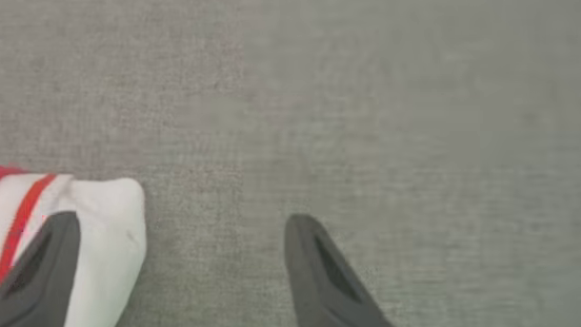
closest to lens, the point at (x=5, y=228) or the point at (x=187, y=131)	The point at (x=5, y=228)
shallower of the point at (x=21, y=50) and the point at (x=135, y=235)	The point at (x=135, y=235)
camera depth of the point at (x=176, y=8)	23.3 cm
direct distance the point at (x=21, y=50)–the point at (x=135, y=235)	11.3 cm
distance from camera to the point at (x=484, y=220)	19.2 cm
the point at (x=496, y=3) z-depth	25.4 cm
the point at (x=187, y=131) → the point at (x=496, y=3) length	15.3 cm
